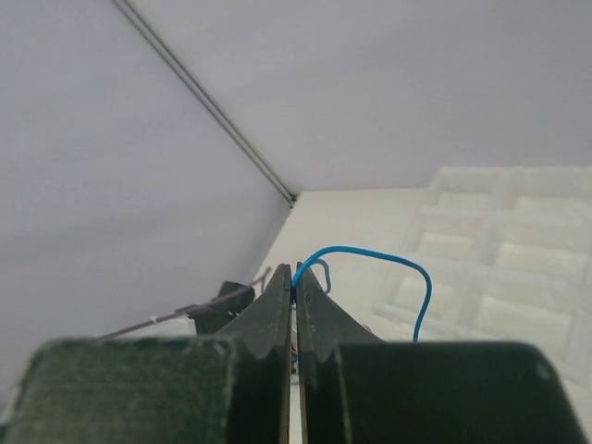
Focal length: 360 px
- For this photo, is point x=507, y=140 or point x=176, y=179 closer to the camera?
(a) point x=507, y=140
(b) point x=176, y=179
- a
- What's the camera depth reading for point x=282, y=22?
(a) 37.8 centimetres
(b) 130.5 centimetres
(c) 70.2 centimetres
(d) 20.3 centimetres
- c
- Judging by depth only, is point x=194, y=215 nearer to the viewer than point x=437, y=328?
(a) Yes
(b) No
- b
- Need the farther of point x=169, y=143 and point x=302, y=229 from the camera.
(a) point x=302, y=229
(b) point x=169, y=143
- a
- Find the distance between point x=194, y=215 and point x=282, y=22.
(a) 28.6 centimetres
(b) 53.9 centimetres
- b
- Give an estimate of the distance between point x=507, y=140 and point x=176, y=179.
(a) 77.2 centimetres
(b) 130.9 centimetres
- a
